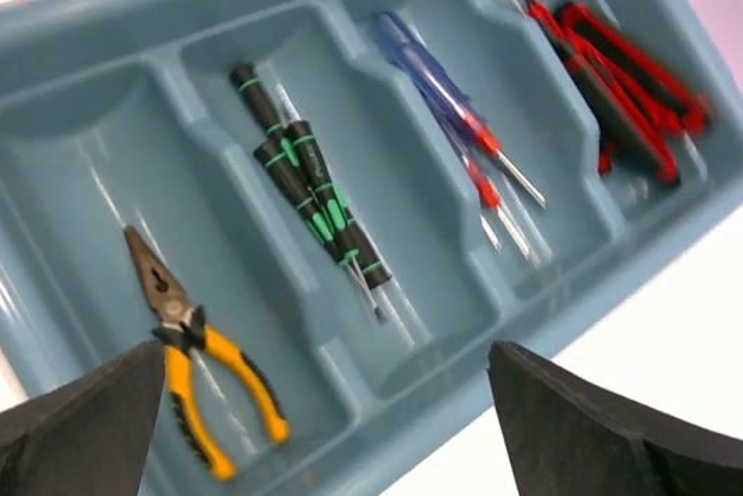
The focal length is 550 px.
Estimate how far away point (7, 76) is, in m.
0.275
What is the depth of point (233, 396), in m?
0.330
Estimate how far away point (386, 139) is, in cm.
36.3
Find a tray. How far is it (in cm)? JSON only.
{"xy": [63, 118], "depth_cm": 32.0}
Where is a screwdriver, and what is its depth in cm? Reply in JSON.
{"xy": [395, 38], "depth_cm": 40.8}
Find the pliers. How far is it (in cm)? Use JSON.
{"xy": [183, 331], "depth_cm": 32.6}
